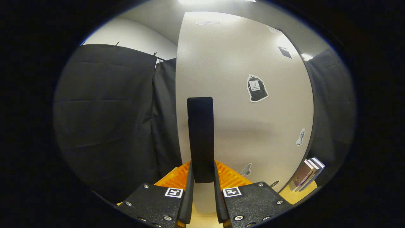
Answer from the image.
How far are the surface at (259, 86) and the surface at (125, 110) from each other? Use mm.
~962 mm
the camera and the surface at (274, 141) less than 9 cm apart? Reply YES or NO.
NO
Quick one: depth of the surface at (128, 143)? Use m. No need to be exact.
~0.70 m
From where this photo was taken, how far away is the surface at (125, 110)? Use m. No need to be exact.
~0.71 m
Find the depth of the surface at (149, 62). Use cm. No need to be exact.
~91 cm
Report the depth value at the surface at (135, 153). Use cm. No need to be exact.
~75 cm
